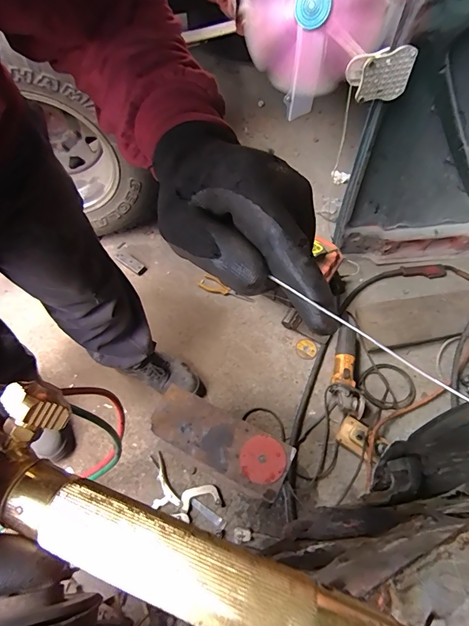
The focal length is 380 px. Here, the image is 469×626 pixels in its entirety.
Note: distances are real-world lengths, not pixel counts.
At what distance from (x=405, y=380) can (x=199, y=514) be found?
74.0 cm

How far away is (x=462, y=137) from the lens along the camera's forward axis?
3.501ft

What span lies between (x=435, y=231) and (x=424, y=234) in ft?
0.13

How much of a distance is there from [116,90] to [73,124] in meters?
1.03

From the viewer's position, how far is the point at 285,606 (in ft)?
0.41

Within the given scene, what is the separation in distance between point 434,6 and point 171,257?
3.212ft

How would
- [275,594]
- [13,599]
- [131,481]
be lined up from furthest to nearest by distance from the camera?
[131,481], [13,599], [275,594]

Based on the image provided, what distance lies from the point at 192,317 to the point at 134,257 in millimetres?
319

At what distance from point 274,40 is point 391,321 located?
0.93m

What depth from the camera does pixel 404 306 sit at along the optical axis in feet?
4.31

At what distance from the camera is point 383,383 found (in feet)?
3.86

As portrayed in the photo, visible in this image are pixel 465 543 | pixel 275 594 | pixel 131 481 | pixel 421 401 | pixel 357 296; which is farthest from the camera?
pixel 357 296

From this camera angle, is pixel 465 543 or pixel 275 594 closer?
pixel 275 594

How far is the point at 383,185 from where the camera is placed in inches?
45.76

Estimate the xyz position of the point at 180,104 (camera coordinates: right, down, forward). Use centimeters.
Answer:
(-4.0, -15.4, 27.7)

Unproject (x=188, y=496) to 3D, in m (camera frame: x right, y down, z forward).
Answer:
(-0.125, 0.499, 1.019)

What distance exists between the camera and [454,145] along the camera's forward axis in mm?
1085

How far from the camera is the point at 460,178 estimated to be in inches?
46.78

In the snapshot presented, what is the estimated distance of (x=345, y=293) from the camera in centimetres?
135.3

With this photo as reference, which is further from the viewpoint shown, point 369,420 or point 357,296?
point 357,296

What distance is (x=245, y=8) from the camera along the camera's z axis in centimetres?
108.9

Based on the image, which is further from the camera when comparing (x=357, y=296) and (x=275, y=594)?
(x=357, y=296)

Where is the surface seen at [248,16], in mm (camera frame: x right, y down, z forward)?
(42, -865, 1094)
